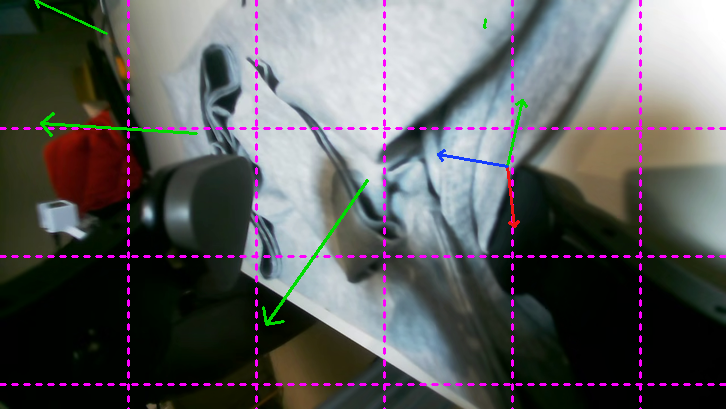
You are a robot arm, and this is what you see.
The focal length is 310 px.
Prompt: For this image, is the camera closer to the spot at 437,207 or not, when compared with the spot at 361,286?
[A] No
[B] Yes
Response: [B]

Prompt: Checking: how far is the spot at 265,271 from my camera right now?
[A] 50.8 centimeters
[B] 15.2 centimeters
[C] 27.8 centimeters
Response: [C]

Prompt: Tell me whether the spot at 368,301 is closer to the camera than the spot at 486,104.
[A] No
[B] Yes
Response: [A]

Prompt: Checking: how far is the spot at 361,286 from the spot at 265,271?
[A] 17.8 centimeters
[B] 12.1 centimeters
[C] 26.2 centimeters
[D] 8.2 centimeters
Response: [B]

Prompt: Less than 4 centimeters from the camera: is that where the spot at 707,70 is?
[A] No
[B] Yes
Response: [A]

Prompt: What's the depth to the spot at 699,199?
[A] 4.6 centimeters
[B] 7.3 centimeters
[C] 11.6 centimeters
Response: [B]

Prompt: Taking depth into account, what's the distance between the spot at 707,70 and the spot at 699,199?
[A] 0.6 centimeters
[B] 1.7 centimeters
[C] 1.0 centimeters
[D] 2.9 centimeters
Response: [D]

